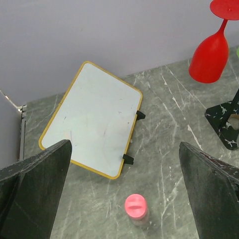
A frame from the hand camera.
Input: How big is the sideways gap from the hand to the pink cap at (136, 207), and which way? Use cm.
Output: 1.7 cm to the right, more or less.
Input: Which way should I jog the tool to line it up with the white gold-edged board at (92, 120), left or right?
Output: Pretty sure it's left.
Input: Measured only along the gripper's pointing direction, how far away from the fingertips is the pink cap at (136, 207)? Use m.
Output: 0.026 m along the approach axis.
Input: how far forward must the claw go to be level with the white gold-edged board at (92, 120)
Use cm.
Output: 25.2 cm in the pointing direction.
